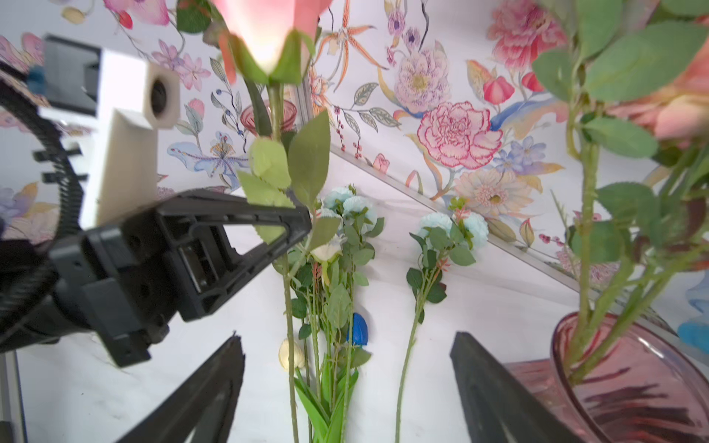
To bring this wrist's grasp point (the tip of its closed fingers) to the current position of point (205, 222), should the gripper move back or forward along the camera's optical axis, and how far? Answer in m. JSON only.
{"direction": "forward", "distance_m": 0.037}

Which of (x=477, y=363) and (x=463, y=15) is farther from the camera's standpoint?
(x=463, y=15)

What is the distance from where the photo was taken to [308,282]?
16.50 inches

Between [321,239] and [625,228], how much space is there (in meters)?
0.195

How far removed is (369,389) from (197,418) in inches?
13.61

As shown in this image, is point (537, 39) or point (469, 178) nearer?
point (537, 39)

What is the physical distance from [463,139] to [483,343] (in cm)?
32.6

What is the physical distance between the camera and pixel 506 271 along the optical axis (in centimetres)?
45.7

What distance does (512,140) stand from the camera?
40.6 centimetres

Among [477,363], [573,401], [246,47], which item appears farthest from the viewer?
[573,401]

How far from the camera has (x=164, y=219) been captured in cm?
12.3

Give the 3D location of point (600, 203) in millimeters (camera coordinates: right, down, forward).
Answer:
(177, -5, 172)

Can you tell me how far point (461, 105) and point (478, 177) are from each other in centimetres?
13.5

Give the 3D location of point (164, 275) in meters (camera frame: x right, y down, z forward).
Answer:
(-0.093, 0.030, 0.127)

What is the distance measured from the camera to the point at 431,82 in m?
0.449

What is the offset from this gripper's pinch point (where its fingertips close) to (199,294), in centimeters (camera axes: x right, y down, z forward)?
(-8.0, -0.9, 3.8)

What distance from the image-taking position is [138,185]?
5.33 inches

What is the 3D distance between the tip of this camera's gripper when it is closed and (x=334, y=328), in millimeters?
302

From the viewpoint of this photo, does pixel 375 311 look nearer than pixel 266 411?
No

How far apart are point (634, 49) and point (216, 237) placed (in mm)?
234

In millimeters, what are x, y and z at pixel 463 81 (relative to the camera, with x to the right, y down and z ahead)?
(195, -203, 412)

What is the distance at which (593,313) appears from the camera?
18.8 centimetres

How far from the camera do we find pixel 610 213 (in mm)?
167

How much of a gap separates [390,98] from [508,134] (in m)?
0.237

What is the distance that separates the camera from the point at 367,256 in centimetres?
43.8

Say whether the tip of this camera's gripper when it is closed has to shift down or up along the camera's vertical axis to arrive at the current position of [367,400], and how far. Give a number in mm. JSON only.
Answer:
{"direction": "down", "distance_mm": 195}

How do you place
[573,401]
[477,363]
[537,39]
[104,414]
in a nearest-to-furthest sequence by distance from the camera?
[477,363], [573,401], [537,39], [104,414]
